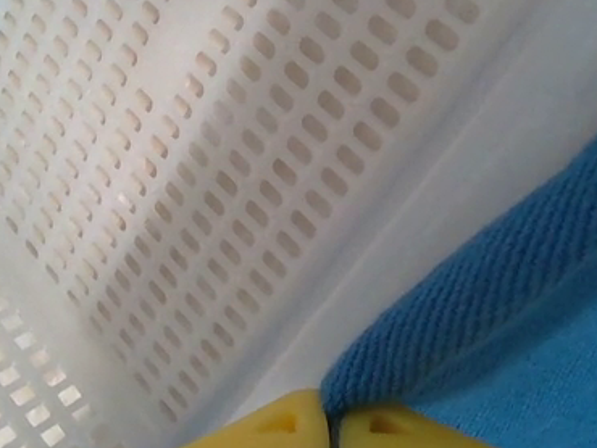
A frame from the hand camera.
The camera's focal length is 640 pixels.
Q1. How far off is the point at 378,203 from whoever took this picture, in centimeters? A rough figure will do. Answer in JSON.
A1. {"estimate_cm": 20}

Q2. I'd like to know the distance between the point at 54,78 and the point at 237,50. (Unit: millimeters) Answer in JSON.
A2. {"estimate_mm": 96}

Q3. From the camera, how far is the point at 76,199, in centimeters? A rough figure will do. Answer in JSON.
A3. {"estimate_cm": 27}

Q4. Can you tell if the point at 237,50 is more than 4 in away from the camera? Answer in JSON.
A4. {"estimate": true}

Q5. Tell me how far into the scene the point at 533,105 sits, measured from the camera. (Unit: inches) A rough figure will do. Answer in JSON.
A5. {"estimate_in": 7}

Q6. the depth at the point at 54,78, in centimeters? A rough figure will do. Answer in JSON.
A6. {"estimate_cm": 27}

